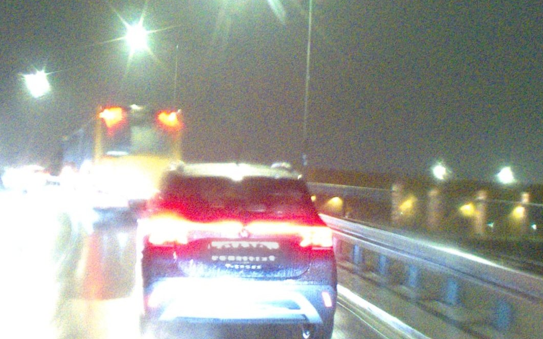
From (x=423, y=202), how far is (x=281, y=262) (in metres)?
11.9

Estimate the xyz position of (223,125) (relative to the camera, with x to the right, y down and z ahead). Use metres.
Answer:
(-0.37, -0.32, 6.36)

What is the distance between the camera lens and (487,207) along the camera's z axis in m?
15.0

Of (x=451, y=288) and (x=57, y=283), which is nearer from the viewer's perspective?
(x=451, y=288)

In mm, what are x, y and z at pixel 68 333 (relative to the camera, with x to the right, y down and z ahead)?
(-1839, 1410, 7410)

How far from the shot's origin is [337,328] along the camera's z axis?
253 inches

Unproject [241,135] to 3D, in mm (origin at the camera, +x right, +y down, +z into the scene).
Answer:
(-232, -248, 6325)

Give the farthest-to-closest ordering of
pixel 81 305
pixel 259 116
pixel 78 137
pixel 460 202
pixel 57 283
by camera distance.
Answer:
pixel 78 137 → pixel 460 202 → pixel 57 283 → pixel 81 305 → pixel 259 116

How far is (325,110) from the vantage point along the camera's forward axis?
6340 mm

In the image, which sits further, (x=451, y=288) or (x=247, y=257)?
(x=451, y=288)

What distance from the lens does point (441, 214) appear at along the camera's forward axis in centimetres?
1706

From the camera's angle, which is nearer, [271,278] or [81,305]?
[271,278]

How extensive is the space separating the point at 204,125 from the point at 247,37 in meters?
0.74

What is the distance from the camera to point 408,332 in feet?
25.6

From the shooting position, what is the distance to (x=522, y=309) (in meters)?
7.80

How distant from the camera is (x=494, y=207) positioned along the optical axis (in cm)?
1470

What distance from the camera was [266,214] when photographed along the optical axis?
635 centimetres

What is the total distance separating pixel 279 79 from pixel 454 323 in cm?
313

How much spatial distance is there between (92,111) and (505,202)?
39.4 feet

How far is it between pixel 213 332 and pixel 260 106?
1.68 m

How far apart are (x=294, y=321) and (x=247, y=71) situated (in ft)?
6.11

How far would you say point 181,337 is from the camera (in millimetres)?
5880

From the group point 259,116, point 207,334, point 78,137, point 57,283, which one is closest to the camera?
point 207,334
